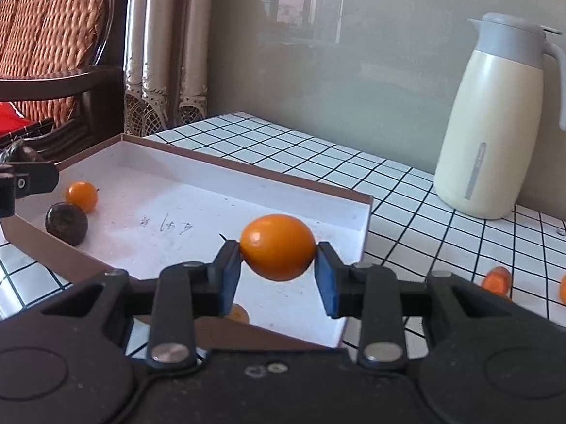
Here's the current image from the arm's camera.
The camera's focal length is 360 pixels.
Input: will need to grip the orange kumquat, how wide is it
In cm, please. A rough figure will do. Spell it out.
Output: Three centimetres
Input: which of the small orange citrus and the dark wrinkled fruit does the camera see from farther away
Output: The small orange citrus
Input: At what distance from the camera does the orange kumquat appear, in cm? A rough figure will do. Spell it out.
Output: Fourteen centimetres
